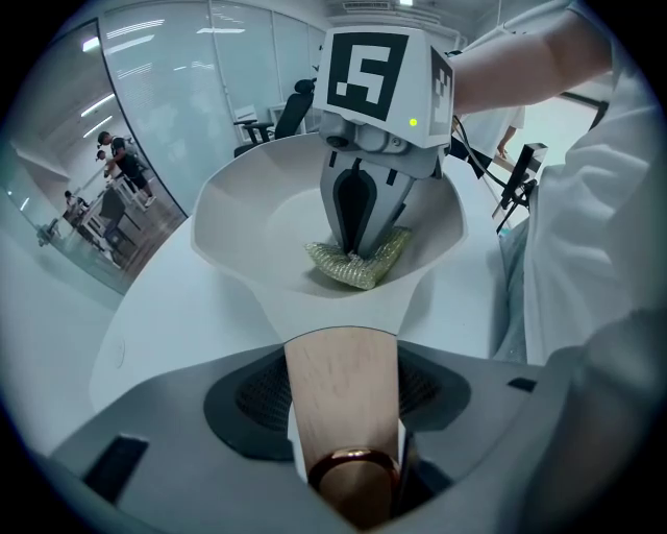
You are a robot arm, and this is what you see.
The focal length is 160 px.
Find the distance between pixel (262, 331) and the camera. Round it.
Roughly 16 cm
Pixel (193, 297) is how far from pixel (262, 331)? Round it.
Roughly 13 cm
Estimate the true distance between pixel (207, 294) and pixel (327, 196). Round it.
Roughly 21 cm
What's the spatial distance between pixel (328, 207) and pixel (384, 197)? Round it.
Roughly 7 cm
